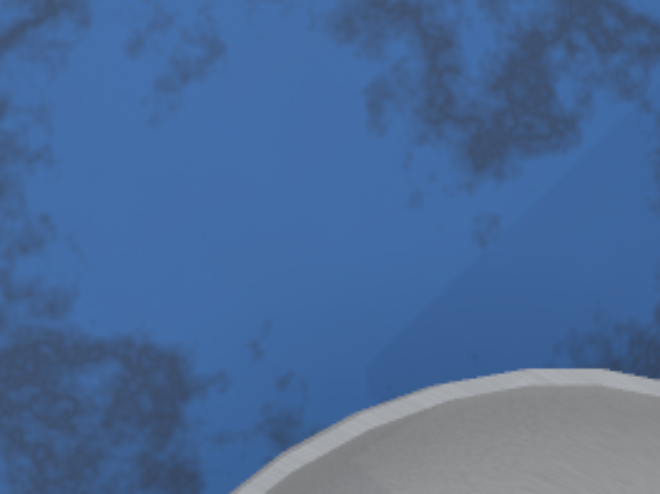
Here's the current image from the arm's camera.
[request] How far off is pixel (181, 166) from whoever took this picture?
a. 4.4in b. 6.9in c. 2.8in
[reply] b
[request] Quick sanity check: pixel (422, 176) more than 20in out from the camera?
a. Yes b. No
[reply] b
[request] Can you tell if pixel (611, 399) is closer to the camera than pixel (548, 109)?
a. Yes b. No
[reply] a
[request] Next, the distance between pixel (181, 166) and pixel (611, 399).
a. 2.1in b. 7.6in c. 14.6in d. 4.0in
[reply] d
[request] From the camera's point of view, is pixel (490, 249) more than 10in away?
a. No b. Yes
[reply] a
